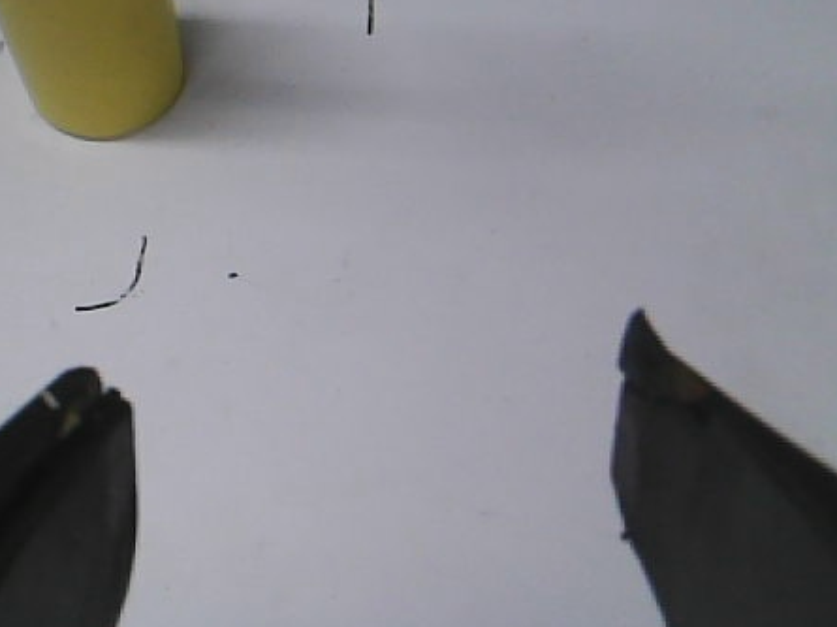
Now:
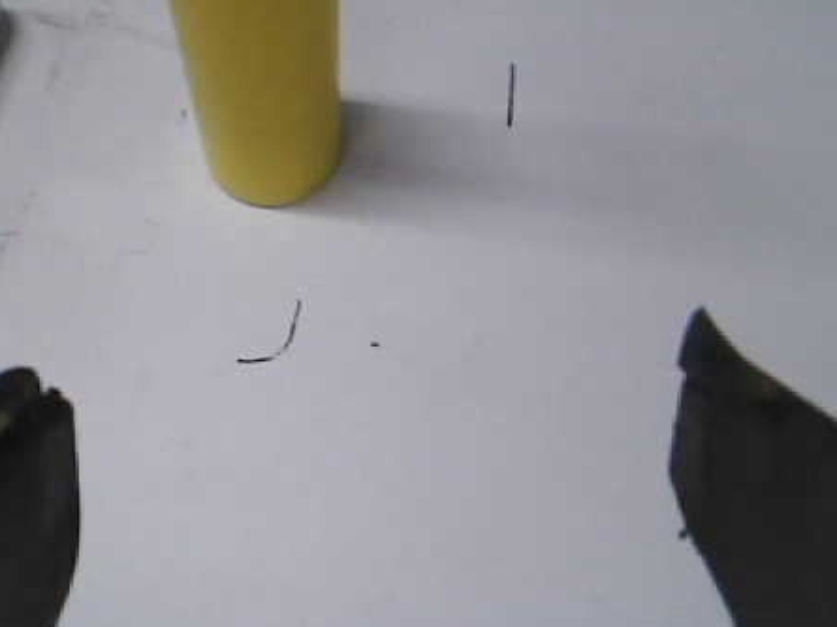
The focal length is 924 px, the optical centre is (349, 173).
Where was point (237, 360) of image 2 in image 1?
[76, 308]
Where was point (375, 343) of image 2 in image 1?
[233, 274]
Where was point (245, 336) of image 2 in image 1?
[84, 281]
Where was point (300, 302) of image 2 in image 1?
[145, 238]
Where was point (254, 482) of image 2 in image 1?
hidden
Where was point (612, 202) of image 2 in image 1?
[482, 105]
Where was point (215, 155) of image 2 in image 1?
[34, 81]
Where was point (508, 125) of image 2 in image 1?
[369, 32]
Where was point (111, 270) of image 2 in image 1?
out of view
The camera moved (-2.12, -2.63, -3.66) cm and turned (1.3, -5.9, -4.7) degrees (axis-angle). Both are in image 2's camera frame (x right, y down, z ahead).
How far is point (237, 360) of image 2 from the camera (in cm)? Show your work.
In image 1: (76, 308)
Lens distortion: small
Without the rotation = (76, 308) rotated by (-1.3, 5.9, 4.7) degrees = (165, 307)
Parallax in x = 165 − 237 = -72 px
Pixels from centre = 165 − 349 = -184 px
Depth = (focal length × move right − pixels from centre × move ahead) ÷ parallax = (924 × (-2.12) − (-184) × (-3.66)) ÷ (-72) = (-1958.88 − 673.44) ÷ (-72) = -2632.32 ÷ (-72) = 36.6 cm
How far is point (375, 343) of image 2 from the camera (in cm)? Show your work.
In image 1: (233, 274)
Lens distortion: small
Without the rotation = (233, 274) rotated by (-1.3, 5.9, 4.7) degrees = (320, 288)
Parallax in x = 320 − 375 = -55 px
Pixels from centre = 320 − 349 = -29 px
Depth = (focal length × move right − pixels from centre × move ahead) ÷ parallax = (924 × (-2.12) − (-29) × (-3.66)) ÷ (-55) = (-1958.88 − 106.14) ÷ (-55) = -2065.02 ÷ (-55) = 37.5 cm
